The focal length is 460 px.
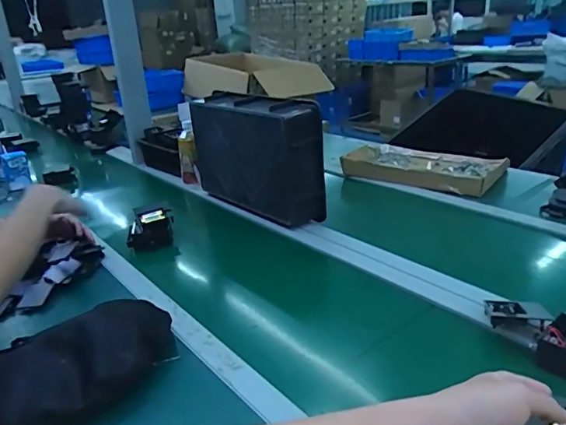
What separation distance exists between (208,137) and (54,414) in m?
0.820

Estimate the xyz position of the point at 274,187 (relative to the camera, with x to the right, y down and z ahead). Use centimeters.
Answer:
(-2.1, -5.9, 108.0)

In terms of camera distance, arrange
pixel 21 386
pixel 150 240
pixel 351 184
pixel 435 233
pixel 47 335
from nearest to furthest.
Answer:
pixel 21 386 < pixel 47 335 < pixel 150 240 < pixel 435 233 < pixel 351 184

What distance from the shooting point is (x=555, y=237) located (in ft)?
3.135

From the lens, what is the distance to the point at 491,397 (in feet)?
1.179

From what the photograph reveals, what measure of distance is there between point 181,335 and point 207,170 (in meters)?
0.661

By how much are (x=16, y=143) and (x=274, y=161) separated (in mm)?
1732

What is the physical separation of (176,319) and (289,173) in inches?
16.16

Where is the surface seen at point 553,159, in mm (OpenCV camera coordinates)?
(1003, -194, 1712)

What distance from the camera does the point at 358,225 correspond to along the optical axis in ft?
4.508

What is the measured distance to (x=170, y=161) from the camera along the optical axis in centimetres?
150.6

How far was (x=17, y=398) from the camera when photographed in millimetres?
545

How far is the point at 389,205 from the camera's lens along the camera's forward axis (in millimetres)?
1308

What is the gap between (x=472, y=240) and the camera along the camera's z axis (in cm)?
115.4

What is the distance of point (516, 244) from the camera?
41.08 inches

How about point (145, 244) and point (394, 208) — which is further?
point (394, 208)

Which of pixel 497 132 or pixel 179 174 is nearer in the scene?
pixel 179 174

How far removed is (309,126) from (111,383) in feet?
2.036

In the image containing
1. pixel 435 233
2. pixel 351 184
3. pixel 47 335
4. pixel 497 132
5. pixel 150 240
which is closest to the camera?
pixel 47 335

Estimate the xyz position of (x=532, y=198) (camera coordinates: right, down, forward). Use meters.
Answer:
(0.606, -0.035, 1.125)

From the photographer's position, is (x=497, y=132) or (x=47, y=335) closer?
(x=47, y=335)

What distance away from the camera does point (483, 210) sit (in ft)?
3.580

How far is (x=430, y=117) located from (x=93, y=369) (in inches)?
63.30
